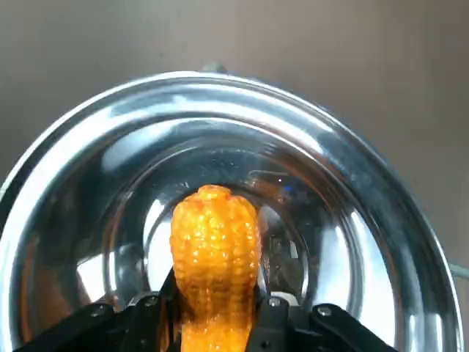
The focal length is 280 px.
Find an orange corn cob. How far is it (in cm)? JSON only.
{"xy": [215, 242], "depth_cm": 11.2}
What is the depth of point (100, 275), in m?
0.19
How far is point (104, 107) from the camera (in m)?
0.15
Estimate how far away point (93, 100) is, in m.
0.14
